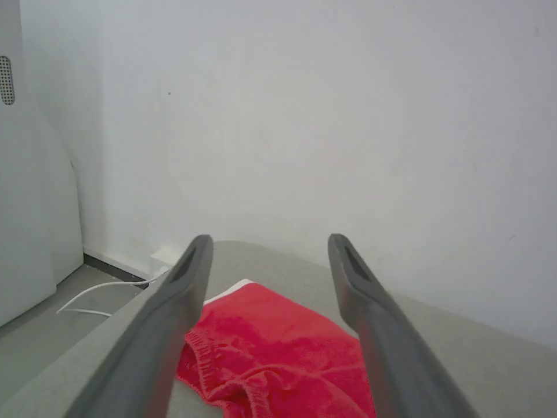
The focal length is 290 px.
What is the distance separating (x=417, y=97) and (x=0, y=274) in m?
0.958

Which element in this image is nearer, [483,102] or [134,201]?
[483,102]

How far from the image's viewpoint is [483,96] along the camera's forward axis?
0.468 meters

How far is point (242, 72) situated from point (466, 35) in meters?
0.409

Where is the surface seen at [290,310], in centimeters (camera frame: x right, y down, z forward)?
(1.5, 12.2, 34.8)

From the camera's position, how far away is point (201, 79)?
0.622 meters

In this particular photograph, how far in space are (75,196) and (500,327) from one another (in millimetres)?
1126

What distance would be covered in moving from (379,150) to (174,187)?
0.509 metres

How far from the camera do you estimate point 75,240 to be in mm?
883

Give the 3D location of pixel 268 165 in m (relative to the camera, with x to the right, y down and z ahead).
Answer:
(-0.022, -0.096, 0.639)

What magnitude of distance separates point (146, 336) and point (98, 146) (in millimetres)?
881

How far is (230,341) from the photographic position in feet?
1.019

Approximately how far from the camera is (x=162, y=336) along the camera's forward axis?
0.068m

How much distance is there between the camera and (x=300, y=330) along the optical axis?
1.029 ft

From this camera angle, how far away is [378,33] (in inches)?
19.22

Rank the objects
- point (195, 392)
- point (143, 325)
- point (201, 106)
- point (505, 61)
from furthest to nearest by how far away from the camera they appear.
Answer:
point (201, 106), point (505, 61), point (195, 392), point (143, 325)

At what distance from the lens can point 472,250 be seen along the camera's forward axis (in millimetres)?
557

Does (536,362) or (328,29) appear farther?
(328,29)

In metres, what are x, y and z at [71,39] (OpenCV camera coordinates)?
(-0.527, -0.431, 0.694)

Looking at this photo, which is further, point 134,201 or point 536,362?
point 134,201

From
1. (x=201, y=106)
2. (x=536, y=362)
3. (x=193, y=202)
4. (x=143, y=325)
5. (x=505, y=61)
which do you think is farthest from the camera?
(x=193, y=202)

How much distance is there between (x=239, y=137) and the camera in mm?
638

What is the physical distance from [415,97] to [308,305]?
0.404 meters
